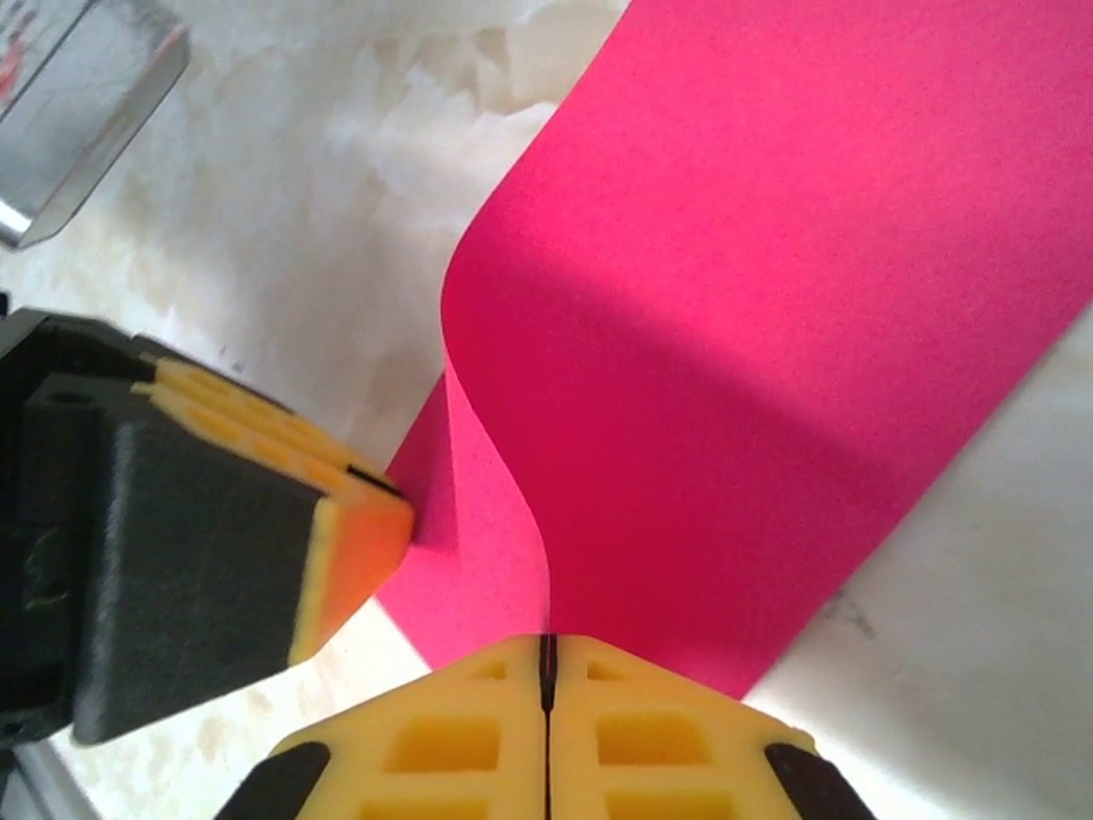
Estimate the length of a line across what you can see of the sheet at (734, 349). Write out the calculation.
True span ≈ 11.5 cm
Edge pixels: (444, 349), (1047, 349)
Span in pixels = 1047 - 444 = 603 px
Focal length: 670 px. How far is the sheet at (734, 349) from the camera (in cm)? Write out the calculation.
Distance from the camera = focal length · true span / span in pixels = 670 · 11.5 / 603 = 12.8 cm
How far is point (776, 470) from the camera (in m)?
0.119
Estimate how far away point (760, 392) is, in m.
0.121
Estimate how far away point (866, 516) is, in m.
0.111
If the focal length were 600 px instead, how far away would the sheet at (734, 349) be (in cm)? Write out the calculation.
Distance from the camera = focal length · true span / span in pixels = 600 · 11.5 / 603 = 11.4 cm
